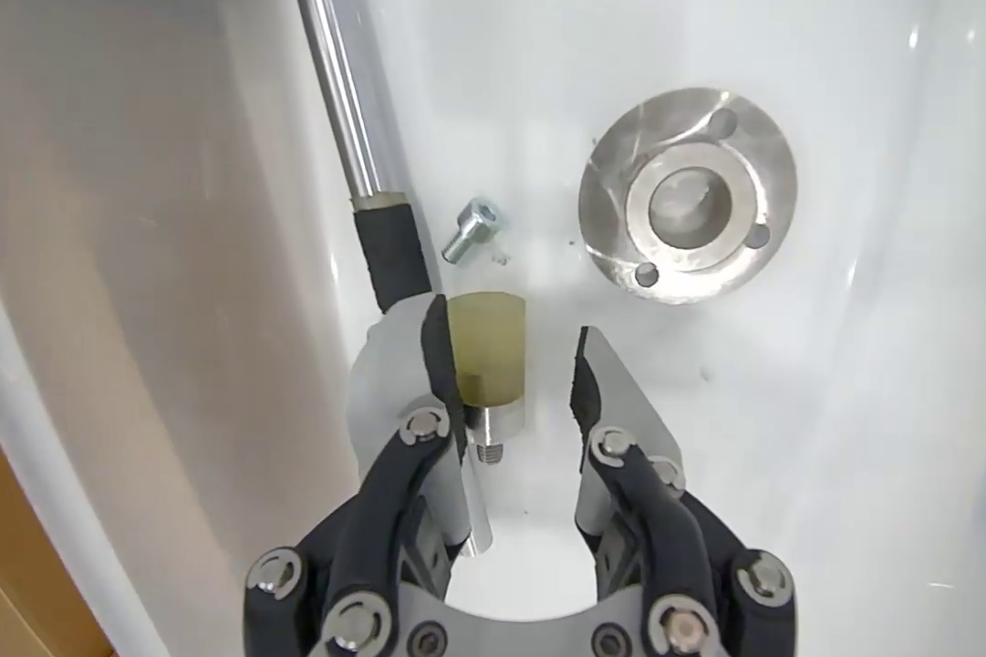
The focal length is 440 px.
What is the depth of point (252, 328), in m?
0.15
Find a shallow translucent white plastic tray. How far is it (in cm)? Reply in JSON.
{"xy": [908, 307], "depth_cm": 11.6}
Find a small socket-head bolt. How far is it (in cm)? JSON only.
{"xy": [476, 228], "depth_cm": 14.0}
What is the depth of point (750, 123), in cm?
11.2
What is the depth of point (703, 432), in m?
0.15
